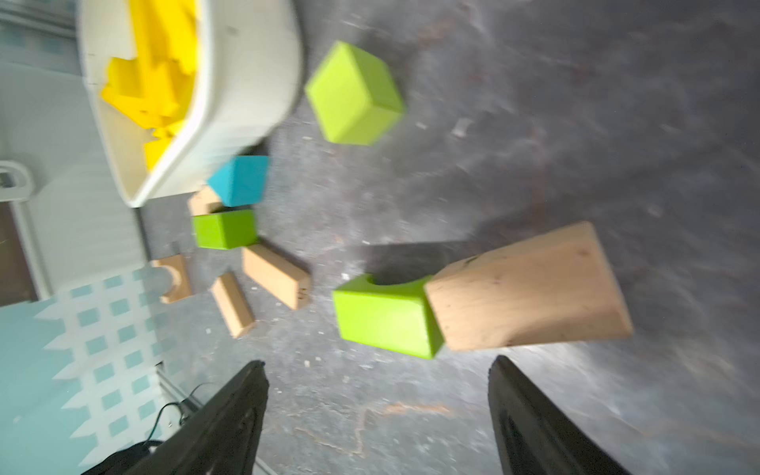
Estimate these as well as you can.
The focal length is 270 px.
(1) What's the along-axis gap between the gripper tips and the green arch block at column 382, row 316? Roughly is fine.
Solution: 4 centimetres
